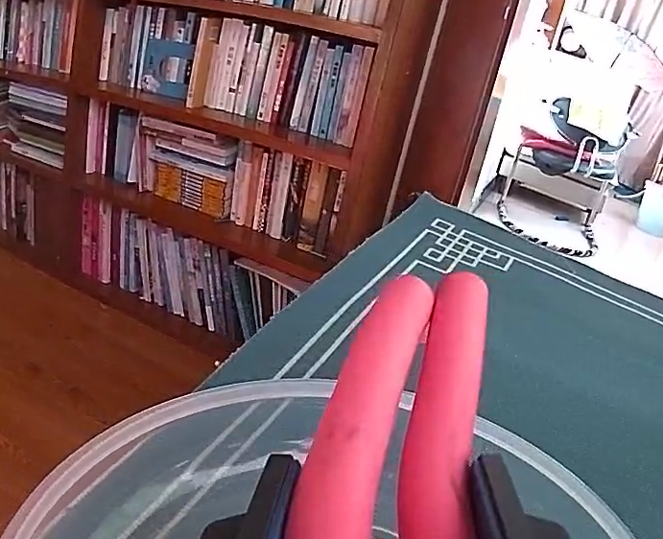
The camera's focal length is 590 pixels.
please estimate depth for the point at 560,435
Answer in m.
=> Roughly 0.28 metres
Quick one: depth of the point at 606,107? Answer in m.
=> Roughly 2.59 metres
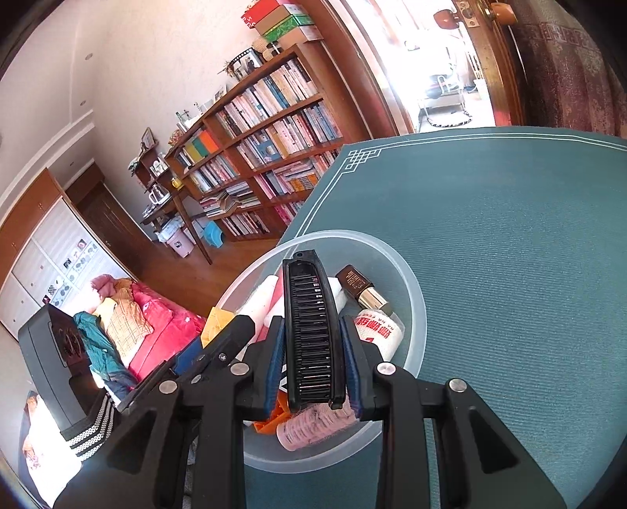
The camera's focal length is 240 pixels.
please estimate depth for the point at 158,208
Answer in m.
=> Roughly 2.04 metres
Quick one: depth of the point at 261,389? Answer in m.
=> Roughly 0.07 metres
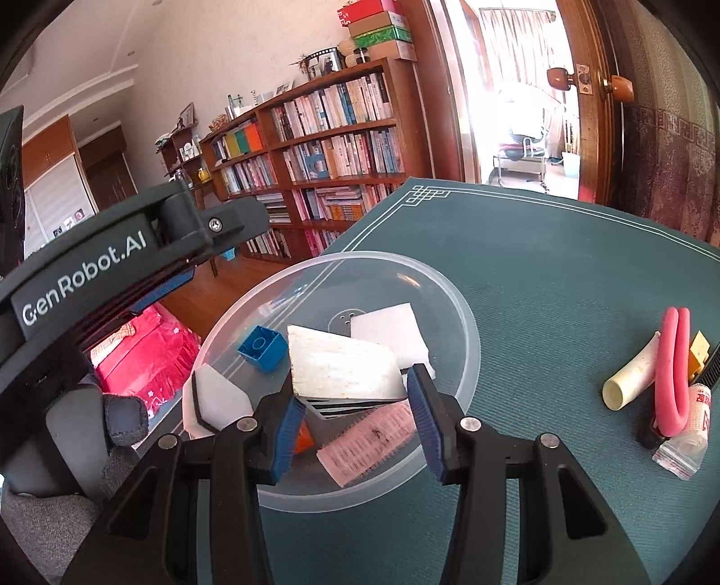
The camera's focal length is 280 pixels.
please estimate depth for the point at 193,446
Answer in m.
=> Roughly 0.07 metres
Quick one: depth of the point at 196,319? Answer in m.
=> Roughly 1.64 metres
